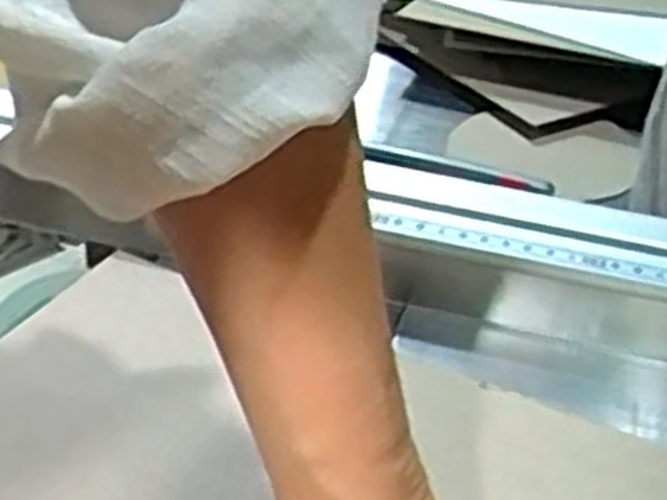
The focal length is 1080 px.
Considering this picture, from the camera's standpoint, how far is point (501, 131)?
2.252 ft

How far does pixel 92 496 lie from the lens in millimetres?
396

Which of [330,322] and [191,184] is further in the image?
[330,322]

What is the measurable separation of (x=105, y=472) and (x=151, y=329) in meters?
0.084

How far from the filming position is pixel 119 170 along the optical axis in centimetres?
25.8

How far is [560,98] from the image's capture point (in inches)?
27.88

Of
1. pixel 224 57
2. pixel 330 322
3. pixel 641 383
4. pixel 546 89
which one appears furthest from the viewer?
pixel 546 89

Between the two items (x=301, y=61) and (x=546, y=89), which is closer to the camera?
(x=301, y=61)

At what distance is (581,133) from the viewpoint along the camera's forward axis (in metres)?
0.707

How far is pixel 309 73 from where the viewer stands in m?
0.253

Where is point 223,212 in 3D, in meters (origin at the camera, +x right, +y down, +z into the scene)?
(-0.028, -0.010, 0.281)

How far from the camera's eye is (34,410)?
0.432 meters

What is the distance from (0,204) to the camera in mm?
543

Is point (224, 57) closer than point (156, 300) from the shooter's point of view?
Yes

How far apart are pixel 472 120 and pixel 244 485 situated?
1.179ft

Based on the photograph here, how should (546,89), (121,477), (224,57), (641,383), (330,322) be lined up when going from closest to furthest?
1. (224,57)
2. (330,322)
3. (121,477)
4. (641,383)
5. (546,89)

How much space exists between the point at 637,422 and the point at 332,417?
0.696ft

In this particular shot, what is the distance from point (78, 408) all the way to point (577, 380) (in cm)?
21.2

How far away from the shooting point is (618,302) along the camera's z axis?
48.9 centimetres

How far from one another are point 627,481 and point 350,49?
0.235 meters

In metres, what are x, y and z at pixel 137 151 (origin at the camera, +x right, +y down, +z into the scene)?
(-0.044, -0.022, 0.252)

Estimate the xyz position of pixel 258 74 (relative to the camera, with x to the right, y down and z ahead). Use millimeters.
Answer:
(-17, -40, 250)

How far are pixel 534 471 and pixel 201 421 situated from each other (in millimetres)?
131
